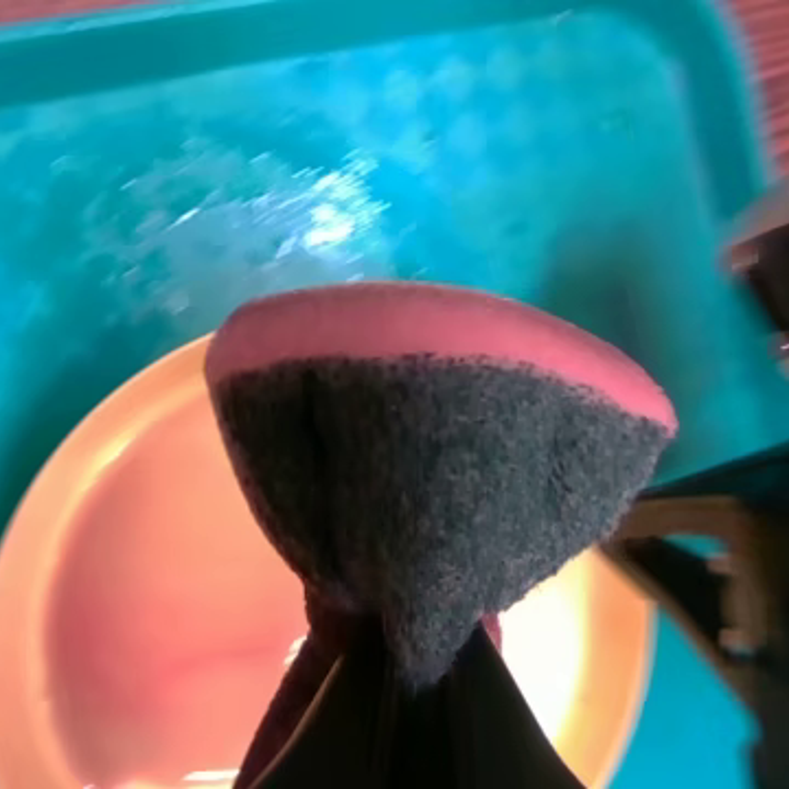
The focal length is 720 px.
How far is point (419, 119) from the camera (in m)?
0.218
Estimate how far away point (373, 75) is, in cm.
21.3
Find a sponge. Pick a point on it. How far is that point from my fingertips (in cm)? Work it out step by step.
Where the fingertips would meet: at (412, 648), depth ≈ 9.5 cm
Sponge: at (448, 430), depth ≈ 7.7 cm
Ahead = object depth - fingertip depth = 7.7 - 9.5 = -1.8 cm
Right of the fingertips ≈ 0.4 cm
Down from the fingertips ≈ -3.0 cm
Total distance = √(ahead² + right² + down²) = √((-1.8)² + 0.4² + (-3.0)²) = 3.5 cm
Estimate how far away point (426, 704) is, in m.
0.076
